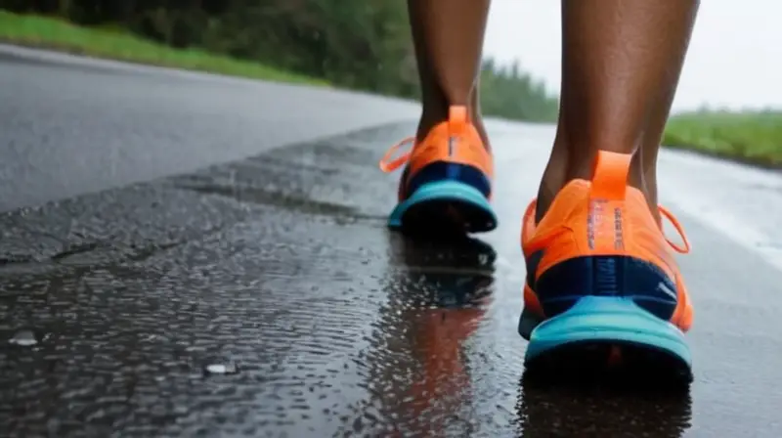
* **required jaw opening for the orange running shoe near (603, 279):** 0.106m
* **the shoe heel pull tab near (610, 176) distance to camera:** 0.893m
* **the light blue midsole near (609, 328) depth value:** 0.828m
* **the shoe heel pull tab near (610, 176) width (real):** 0.019m
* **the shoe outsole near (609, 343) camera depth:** 0.830m
